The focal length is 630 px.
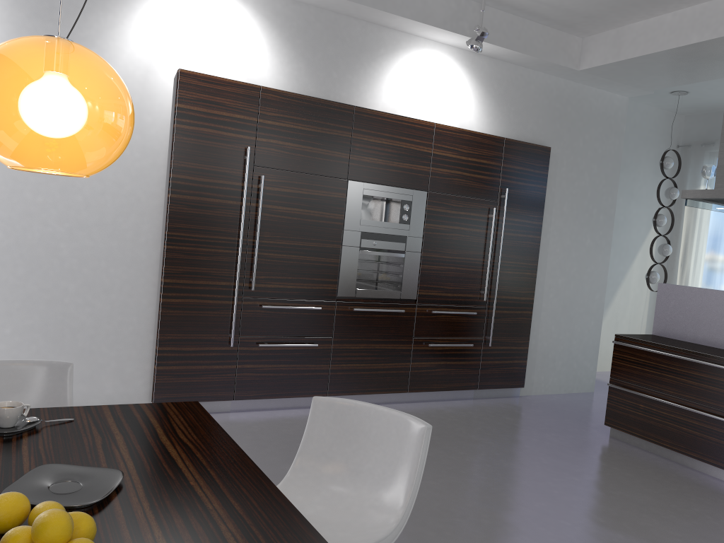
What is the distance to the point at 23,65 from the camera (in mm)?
1307

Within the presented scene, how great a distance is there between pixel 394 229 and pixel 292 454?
7.05 feet

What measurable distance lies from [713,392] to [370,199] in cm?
304

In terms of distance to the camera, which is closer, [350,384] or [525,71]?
[350,384]

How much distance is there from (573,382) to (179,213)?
4.50 m

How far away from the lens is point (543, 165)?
6123 millimetres

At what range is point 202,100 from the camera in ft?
14.7

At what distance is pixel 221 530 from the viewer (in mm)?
1364

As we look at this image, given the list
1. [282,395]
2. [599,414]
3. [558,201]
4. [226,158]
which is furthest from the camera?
[558,201]

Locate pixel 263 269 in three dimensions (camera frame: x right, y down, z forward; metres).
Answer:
(-0.76, -0.02, 4.84)

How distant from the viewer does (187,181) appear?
14.7ft

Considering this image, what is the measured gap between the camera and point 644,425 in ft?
16.0

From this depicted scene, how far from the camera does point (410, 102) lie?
17.7ft

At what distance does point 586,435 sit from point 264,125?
3581mm

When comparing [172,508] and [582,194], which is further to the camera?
[582,194]

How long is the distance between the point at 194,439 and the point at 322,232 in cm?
325

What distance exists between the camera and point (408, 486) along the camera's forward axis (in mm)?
2193

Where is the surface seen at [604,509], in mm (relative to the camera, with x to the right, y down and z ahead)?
(1416, 1391, 3665)

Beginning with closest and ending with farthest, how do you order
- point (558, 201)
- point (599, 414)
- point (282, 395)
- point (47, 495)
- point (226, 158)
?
point (47, 495) → point (226, 158) → point (282, 395) → point (599, 414) → point (558, 201)

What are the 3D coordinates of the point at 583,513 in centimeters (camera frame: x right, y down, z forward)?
(126, 138, 357)

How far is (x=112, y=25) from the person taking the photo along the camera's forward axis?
4.22 metres

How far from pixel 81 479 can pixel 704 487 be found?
4.10 metres

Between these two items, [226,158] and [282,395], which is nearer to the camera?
[226,158]
